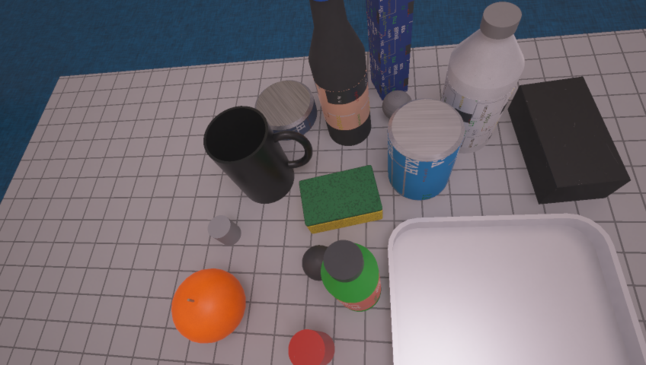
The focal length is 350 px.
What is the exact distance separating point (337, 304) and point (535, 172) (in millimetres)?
272

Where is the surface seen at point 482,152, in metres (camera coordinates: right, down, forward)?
(0.201, -0.038, 0.443)

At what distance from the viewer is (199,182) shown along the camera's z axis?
0.496 metres

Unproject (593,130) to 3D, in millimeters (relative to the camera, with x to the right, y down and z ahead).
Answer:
(292, -56, 379)

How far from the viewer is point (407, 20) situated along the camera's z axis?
1.274 ft

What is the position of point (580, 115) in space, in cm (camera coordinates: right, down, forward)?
(28.4, -7.4, 38.9)

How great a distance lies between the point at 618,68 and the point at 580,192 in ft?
0.699

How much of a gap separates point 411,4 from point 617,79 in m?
0.301

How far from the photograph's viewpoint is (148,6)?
2.068m

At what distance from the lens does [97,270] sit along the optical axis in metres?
0.466

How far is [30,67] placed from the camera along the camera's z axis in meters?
2.019

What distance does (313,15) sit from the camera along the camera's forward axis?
12.41 inches

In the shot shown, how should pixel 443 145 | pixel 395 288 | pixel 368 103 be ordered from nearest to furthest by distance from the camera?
pixel 443 145 < pixel 395 288 < pixel 368 103

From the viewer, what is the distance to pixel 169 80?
23.29 inches

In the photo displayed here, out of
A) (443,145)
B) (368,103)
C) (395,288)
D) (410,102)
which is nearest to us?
(443,145)

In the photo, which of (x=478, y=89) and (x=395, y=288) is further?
(x=395, y=288)

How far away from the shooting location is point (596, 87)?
45.3 centimetres

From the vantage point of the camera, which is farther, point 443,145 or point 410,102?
point 410,102

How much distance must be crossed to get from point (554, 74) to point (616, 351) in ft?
1.103

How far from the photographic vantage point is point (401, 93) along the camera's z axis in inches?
17.90

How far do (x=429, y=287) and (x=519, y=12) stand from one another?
0.277 metres

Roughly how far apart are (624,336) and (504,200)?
165mm

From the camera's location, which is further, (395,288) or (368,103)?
(368,103)
